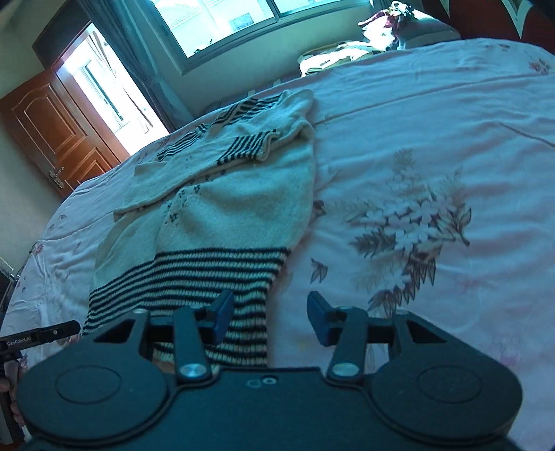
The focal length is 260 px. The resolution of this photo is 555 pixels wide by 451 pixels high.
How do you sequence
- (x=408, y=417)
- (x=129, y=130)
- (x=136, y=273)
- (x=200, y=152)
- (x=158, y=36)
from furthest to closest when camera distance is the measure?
(x=129, y=130) > (x=158, y=36) > (x=200, y=152) > (x=136, y=273) > (x=408, y=417)

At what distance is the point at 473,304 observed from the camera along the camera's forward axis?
12.8 cm

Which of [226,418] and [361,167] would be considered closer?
[226,418]

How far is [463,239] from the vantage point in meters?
0.158

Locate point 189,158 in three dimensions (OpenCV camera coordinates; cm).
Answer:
(-15.0, -14.3, 44.4)

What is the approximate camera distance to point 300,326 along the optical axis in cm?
18.0

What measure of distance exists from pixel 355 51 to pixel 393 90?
1.125 meters

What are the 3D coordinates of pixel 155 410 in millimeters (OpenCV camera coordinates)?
(-25, 37, 42)

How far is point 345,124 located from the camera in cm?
33.0

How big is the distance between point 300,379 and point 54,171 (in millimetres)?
2555

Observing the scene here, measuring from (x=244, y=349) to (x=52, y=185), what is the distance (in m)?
2.466

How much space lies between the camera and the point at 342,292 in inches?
7.20

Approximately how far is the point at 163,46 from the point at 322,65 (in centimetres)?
134.4

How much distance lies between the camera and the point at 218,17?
149.6cm

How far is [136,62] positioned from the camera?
1484mm

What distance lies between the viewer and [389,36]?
0.983m

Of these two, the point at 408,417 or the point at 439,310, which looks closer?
the point at 408,417

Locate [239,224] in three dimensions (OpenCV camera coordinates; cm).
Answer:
(-3.4, -1.3, 27.1)

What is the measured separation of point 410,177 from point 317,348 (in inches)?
7.06

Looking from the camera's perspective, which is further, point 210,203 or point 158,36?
point 158,36

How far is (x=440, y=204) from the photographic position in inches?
7.37

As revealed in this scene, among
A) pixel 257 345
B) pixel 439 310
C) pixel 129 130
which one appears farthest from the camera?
pixel 129 130

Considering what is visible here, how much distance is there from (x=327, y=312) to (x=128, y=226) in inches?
15.96
